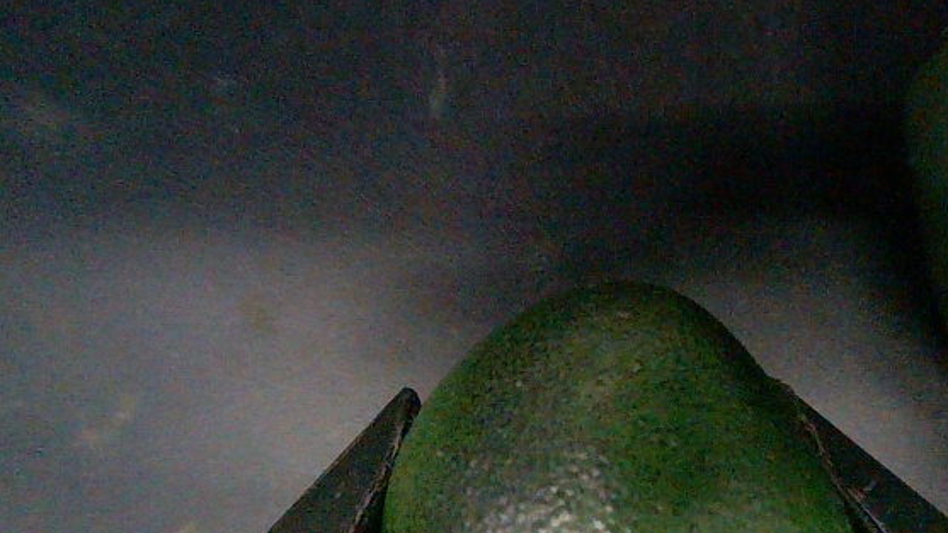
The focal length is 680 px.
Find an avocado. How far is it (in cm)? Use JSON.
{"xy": [610, 494], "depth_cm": 6.4}
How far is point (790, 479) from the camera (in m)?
0.07
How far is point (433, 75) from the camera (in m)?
0.13
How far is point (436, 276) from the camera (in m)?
0.14
